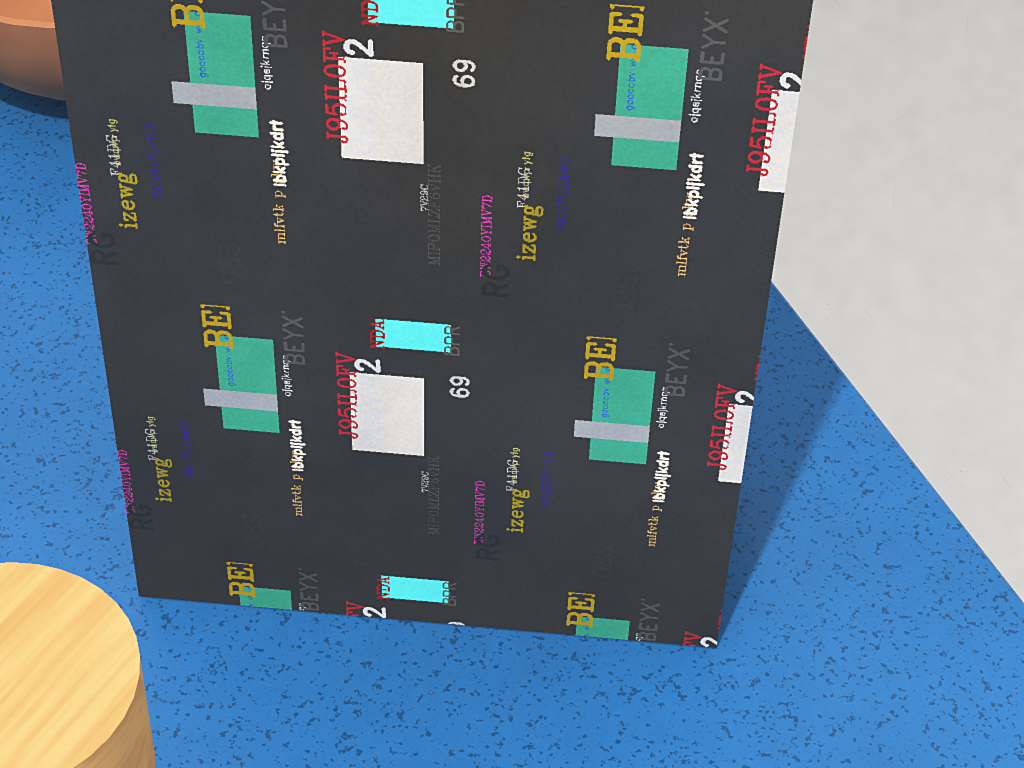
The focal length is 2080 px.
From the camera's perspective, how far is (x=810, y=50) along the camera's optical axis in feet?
7.224

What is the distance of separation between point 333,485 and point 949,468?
1343 mm

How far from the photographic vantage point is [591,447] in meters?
0.465

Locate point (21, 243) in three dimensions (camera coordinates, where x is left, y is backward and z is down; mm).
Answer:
(145, -613, -41)

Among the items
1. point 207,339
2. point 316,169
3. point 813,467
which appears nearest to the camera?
point 316,169

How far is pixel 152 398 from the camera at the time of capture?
0.467 m

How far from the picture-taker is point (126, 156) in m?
0.420

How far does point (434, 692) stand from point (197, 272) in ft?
0.403

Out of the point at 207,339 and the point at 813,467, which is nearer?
the point at 207,339

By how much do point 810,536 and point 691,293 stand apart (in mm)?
127

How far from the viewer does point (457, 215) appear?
0.423 metres

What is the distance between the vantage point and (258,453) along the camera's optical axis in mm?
476

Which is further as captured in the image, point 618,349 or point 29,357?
point 29,357

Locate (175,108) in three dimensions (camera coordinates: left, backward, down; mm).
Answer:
(66, -411, -54)

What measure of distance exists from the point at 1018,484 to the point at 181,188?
1417 millimetres

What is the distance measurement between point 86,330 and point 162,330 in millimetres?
141

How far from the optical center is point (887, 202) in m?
2.018

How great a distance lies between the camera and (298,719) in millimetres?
490

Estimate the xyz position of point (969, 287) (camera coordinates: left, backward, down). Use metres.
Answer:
(-0.424, -1.930, -0.089)

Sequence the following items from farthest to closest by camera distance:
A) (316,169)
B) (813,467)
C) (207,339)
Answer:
(813,467)
(207,339)
(316,169)

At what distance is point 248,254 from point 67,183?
21.7 cm

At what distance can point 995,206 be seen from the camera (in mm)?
2018
